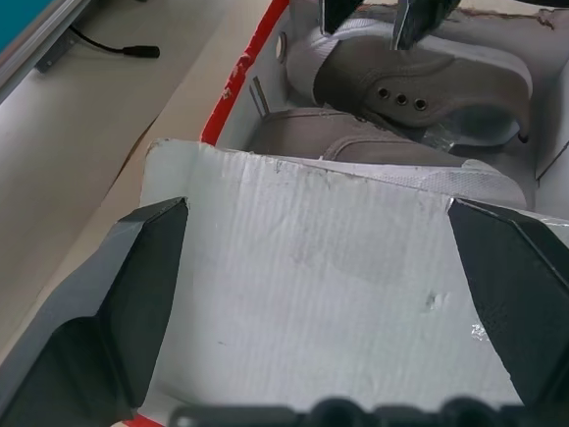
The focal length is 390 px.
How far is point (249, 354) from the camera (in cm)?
17.4
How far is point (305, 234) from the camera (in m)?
0.163
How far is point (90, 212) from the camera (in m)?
0.296
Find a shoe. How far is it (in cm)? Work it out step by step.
Position in the image: (471, 87)
Endpoints: (289, 50), (529, 109)
Size in pixels = √((529 - 289)² + (109 - 50)²) = 247 px
Physical size ≈ 15.6 cm
Depth = focal length × physical size / size in pixels = 390 × 15.6 / 247 = 24.6 cm
